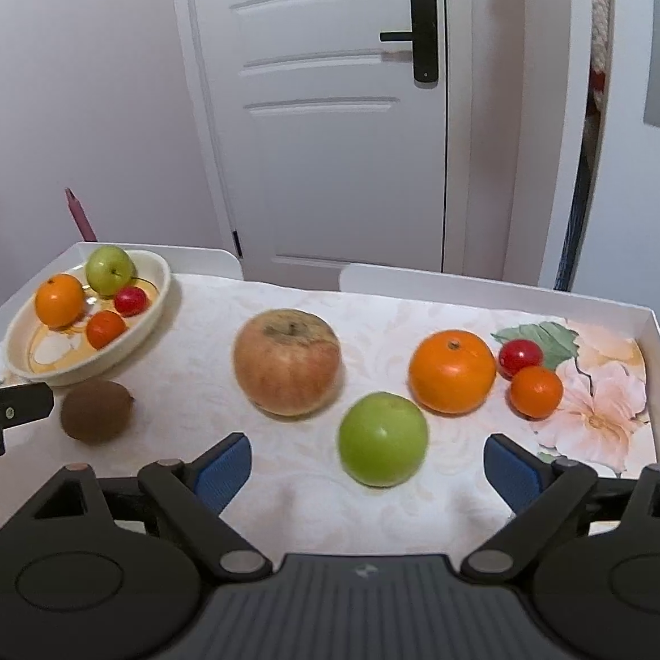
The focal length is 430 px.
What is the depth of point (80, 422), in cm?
25.7
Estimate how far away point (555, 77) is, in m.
0.329
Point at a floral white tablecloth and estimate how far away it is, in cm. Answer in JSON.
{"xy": [472, 450], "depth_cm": 26.1}
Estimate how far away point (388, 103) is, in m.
1.052
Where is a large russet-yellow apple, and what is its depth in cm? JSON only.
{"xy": [287, 369], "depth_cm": 25.0}
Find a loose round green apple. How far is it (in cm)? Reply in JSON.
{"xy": [383, 438], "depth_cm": 22.6}
